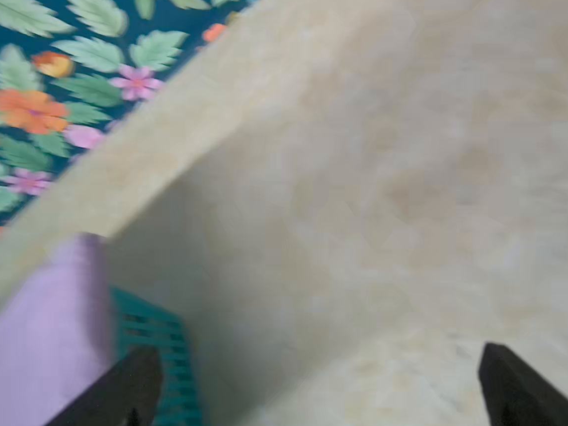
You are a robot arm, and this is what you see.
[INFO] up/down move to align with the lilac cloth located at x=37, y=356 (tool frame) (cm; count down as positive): 7.6
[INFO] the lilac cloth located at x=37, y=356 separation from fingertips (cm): 17.6
